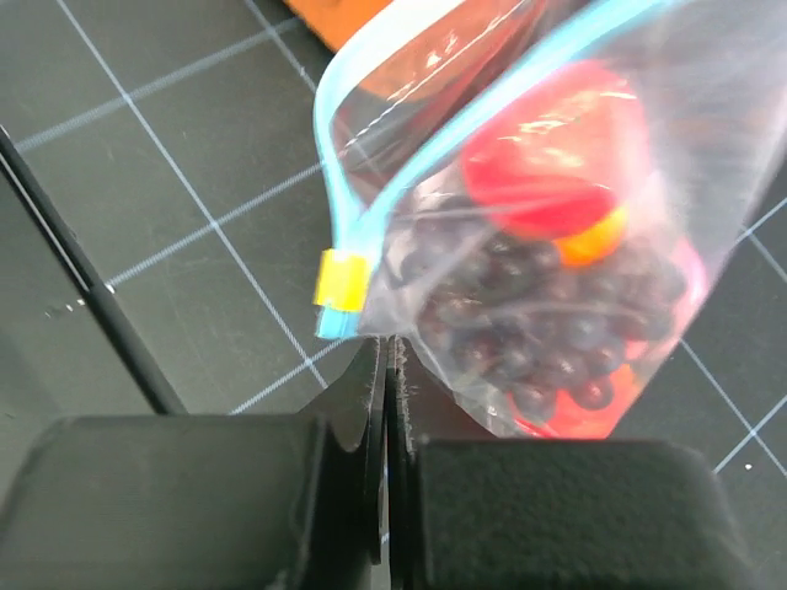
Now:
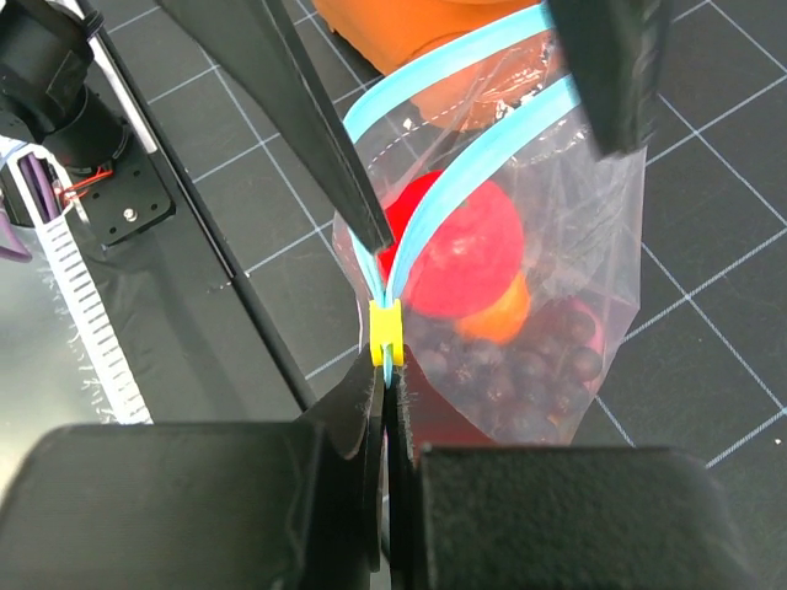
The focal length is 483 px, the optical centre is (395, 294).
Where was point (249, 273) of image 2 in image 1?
[112, 286]
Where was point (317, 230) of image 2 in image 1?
[214, 225]
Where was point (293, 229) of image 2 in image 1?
[179, 222]
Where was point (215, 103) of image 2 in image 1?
[53, 35]
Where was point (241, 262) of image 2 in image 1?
[100, 269]
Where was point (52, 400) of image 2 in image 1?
out of view
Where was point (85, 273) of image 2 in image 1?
out of view
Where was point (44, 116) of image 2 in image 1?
moved
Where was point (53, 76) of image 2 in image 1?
moved
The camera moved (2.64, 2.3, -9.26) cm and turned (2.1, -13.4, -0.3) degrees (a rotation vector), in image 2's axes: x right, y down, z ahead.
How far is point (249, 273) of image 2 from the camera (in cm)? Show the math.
Same point in image 1: (112, 286)
Lens distortion: small
With the camera's turn undone = (112, 286) rotated by (-2.1, 13.4, 0.3) degrees = (248, 303)
Disparity in y = 303 - 273 = 30 px
Pixels from centre = 303 - 294 = 9 px
Depth = (focal length · move down - pixels from centre · move ahead) / disparity = (483 · 2.3 - 9 · (-9.26)) / 30 = (1110.9 - (-83.34)) / 30 = 1194.24 / 30 = 39.8 cm
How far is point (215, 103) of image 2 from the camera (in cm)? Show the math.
Same point in image 1: (53, 35)
Lens distortion: small
With the camera's turn undone = (53, 35) rotated by (-2.1, 13.4, 0.3) degrees = (206, 85)
Disparity in y = 85 - 103 = -18 px
Pixels from centre = 85 - 294 = -209 px
Depth = (focal length · move down - pixels from centre · move ahead) / disparity = (483 · 2.3 - (-209) · (-9.26)) / (-18) = (1110.9 - 1935.34) / (-18) = -824.44 / (-18) = 45.8 cm
